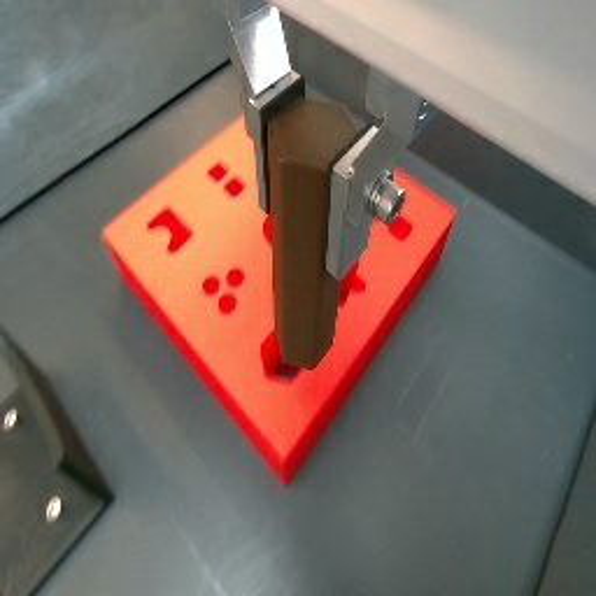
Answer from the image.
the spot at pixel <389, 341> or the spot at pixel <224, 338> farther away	spot at pixel <389, 341>
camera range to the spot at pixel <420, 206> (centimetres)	33
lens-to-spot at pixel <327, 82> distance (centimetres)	49
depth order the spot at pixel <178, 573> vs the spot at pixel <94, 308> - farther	spot at pixel <94, 308>
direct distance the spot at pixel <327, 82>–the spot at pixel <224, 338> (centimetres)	34
